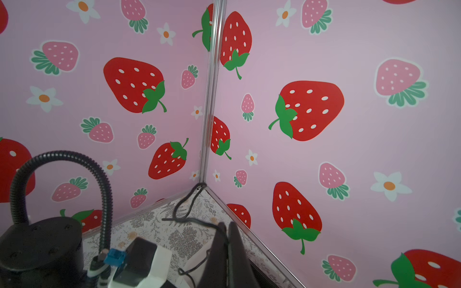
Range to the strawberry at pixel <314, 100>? It's roughly 44.6 centimeters from the lens.
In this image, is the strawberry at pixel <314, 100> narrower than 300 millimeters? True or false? True
